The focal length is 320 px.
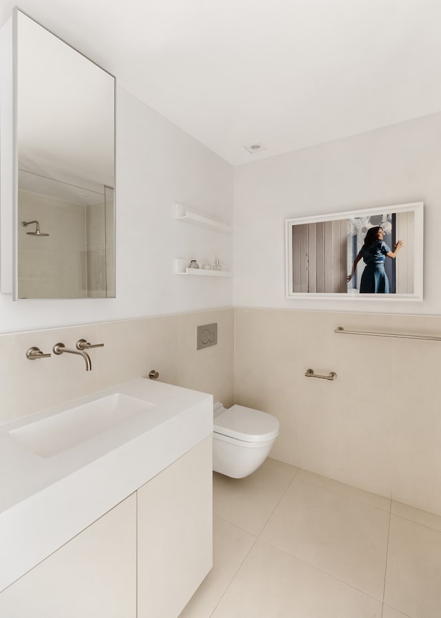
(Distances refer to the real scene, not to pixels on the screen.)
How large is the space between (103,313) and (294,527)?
1.54 m

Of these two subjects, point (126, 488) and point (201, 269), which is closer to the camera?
point (126, 488)

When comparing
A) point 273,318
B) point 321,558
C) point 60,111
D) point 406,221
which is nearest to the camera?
point 60,111

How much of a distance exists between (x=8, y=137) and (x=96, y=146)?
0.36 m

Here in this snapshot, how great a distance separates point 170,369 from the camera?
1.84 m

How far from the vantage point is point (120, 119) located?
5.07 feet

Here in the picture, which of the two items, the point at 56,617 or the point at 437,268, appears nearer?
the point at 56,617

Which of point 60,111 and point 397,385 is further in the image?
point 397,385

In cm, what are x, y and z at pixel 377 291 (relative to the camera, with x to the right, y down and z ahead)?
(95, -11, 193)

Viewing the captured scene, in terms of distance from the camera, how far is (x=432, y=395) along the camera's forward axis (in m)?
1.81

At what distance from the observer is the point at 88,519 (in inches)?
31.7

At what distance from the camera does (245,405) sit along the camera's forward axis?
98.0 inches

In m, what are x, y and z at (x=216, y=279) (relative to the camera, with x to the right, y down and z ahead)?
(-0.03, -0.21, 2.31)

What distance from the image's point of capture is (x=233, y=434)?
183cm

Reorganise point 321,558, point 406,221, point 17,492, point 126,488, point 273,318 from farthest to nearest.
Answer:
1. point 273,318
2. point 406,221
3. point 321,558
4. point 126,488
5. point 17,492

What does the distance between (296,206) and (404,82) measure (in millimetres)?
871

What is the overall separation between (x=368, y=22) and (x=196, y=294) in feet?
4.99

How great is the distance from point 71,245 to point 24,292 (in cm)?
28

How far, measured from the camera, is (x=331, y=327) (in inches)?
83.0

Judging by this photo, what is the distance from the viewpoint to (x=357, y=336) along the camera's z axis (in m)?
2.02

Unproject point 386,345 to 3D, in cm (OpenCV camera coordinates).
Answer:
(101, 23, 194)

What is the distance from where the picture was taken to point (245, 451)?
1808 millimetres

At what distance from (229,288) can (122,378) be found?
1198mm
